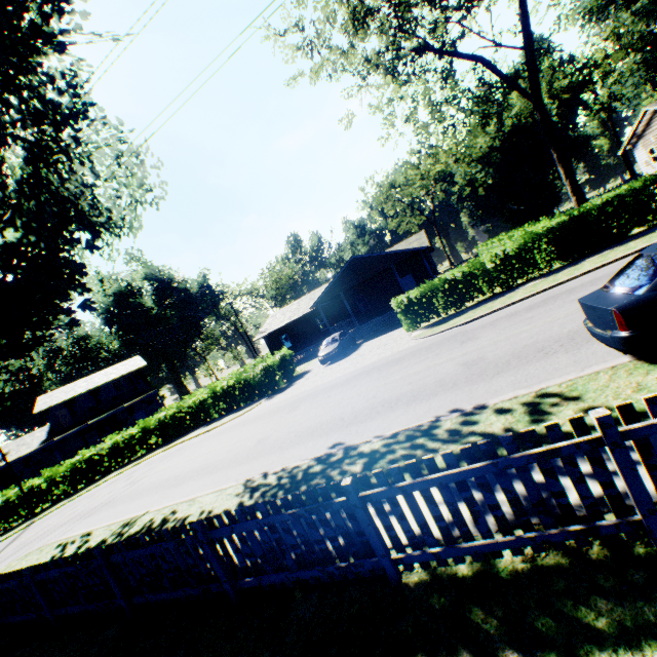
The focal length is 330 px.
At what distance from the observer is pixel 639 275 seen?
5340mm

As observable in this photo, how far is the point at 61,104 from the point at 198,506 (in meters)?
11.4

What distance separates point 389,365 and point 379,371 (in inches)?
19.2

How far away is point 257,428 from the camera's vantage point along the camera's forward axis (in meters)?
14.8

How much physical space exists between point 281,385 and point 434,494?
21.1m

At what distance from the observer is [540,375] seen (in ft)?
22.3

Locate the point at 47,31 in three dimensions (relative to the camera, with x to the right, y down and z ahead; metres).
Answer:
(-7.49, -7.92, 8.76)

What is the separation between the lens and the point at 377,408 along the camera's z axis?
9695 millimetres

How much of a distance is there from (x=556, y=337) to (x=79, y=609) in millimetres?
11786

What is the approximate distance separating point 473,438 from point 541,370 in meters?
2.71

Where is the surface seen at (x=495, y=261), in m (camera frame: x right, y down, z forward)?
(9.20, -3.71, 18.12)

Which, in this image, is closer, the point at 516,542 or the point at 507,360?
the point at 516,542

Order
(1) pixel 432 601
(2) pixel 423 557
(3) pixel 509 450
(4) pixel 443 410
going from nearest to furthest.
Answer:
(3) pixel 509 450, (1) pixel 432 601, (2) pixel 423 557, (4) pixel 443 410

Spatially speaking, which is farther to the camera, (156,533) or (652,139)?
(652,139)

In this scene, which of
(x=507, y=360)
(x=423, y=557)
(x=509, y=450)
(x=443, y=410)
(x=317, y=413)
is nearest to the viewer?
(x=509, y=450)

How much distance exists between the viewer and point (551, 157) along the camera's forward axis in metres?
48.6

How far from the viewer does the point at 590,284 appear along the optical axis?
11109mm

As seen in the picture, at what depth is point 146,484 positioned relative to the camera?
1505 centimetres

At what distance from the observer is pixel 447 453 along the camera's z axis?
3305 mm

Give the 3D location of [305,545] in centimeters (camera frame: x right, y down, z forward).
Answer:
(-29, 274, 415)

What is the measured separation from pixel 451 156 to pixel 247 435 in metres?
56.4

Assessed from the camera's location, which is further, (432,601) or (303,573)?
(303,573)

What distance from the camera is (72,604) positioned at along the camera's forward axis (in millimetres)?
6348
